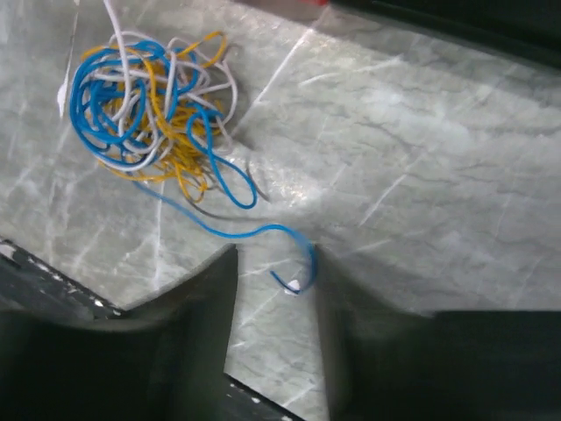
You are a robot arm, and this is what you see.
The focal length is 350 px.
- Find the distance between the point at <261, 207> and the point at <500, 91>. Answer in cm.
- about 11.6 centimeters
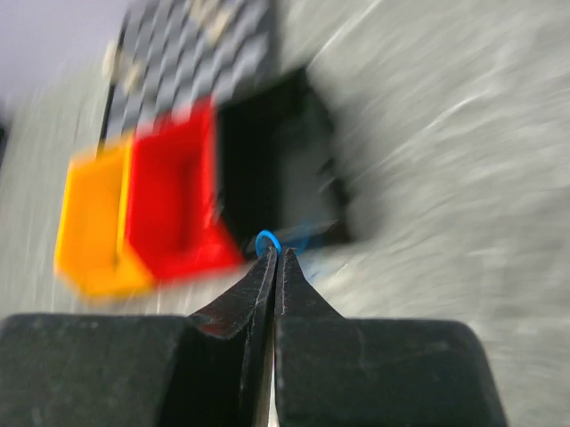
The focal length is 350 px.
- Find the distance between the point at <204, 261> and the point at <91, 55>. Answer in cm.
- about 58.9 centimeters
